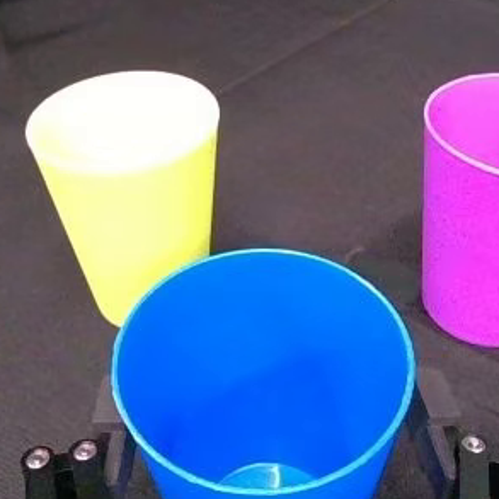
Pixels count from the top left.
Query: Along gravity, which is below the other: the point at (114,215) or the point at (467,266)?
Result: point at (467,266)
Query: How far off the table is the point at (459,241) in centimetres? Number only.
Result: 5.0
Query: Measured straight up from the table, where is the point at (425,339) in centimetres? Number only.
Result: 0.0
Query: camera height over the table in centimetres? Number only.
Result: 19.7
